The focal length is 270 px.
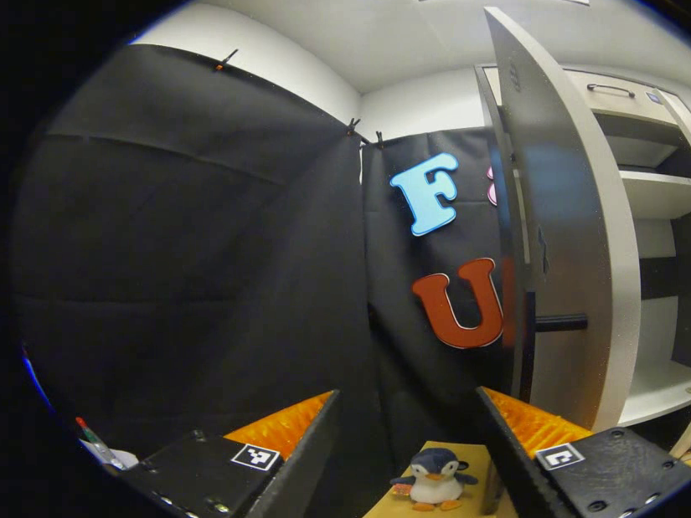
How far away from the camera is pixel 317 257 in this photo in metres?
0.88

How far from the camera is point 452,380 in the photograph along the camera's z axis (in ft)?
2.75

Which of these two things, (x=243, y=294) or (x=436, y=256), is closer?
(x=243, y=294)

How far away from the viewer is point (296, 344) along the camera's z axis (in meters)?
0.76

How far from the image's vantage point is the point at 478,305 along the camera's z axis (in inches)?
31.97

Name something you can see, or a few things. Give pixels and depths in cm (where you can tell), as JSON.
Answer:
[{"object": "white shelves", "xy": [662, 192]}, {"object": "cabinet", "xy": [669, 247]}, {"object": "dark bar handle", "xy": [561, 323]}, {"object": "small plush penguin", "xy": [434, 479], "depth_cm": 37.8}]

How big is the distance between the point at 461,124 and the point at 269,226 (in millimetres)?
1123

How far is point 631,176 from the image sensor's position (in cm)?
19.9

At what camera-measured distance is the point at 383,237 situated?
40.24 inches

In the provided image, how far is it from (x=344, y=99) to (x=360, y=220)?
1.11m

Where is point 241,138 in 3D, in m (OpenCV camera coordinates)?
(-0.311, -0.373, 0.643)

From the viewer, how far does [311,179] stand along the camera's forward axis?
0.87m

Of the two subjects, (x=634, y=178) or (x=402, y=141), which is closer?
(x=634, y=178)

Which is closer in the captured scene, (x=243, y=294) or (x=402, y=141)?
(x=243, y=294)

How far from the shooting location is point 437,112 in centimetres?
125.2

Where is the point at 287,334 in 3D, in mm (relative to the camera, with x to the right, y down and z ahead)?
(-174, 236, 737)

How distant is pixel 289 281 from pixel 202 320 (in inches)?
11.50

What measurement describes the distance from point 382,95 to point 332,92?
0.34 metres
